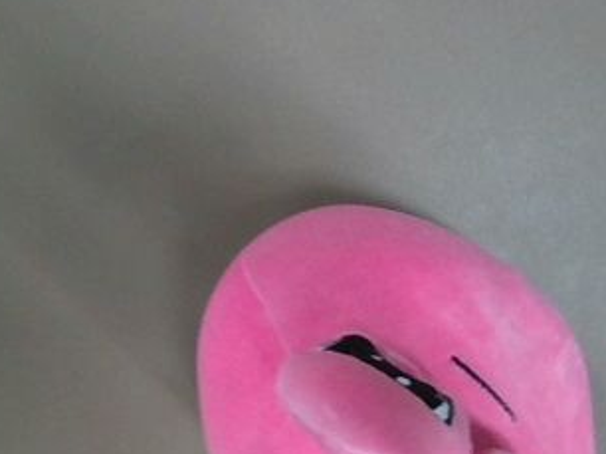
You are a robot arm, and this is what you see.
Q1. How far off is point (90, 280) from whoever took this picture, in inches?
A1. It's roughly 15.5 in from the lens.

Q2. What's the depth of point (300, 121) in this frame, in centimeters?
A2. 37.7 cm or so.

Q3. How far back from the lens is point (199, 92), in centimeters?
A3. 38.2 cm or so.

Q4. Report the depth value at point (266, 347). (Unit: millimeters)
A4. Close to 273 mm.

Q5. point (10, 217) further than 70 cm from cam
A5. no

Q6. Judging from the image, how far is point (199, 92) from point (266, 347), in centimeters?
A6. Best guess: 15.8 cm.

